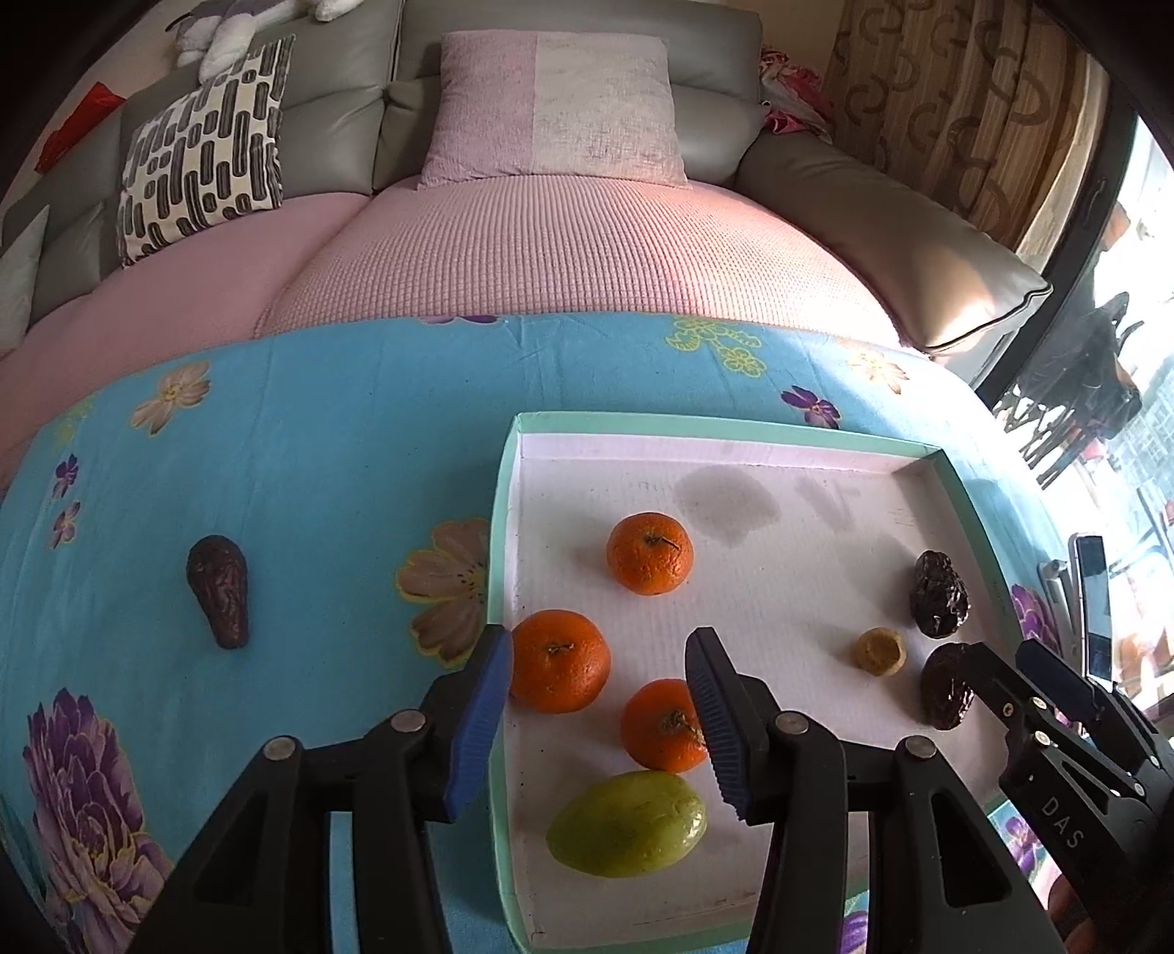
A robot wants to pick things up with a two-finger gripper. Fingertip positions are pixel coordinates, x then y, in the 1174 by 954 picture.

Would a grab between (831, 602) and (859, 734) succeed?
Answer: No

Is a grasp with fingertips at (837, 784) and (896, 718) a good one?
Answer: No

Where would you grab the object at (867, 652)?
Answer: [[850, 597], [889, 719]]

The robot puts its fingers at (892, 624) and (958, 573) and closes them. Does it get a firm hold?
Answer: Yes

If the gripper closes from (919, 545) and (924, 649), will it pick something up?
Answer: No

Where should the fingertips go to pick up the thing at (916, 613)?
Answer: [[880, 613], [968, 633]]

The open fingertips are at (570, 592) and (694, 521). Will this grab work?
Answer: Yes

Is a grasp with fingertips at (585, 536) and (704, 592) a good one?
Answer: Yes

